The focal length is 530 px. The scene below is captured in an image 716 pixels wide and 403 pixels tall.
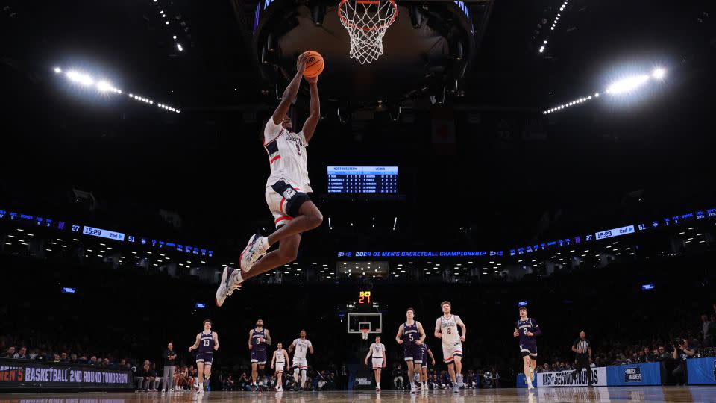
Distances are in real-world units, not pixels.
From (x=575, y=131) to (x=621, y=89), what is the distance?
584cm

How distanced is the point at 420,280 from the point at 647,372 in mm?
18179

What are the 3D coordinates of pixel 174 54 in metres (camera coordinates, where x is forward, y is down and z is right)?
(17.36, -4.83, -6.03)

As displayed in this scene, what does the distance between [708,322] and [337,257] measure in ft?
73.9

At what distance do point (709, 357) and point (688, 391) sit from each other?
26.1ft

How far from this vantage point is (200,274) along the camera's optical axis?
114 ft

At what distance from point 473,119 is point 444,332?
1112 cm

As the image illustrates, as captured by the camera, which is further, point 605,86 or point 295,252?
point 605,86

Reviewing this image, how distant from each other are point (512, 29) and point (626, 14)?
3.29 meters

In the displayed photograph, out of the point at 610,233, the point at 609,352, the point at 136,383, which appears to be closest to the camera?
the point at 136,383

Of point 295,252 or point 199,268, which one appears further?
point 199,268

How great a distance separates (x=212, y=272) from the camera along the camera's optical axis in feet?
115

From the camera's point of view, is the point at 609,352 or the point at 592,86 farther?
the point at 609,352

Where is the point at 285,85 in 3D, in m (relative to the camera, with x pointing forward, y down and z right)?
(14.82, -3.25, -2.04)

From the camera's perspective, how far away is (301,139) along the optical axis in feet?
21.9

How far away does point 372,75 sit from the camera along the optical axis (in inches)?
602

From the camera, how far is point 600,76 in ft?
64.6

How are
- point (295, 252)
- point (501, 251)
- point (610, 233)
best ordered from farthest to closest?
point (501, 251)
point (610, 233)
point (295, 252)

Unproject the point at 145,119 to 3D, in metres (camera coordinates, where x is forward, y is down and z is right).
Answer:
(23.88, -3.72, -9.57)

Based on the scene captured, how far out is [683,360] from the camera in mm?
15945

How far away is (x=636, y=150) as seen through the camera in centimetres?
2688

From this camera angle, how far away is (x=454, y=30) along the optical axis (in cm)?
1266

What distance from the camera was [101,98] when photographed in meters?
20.9
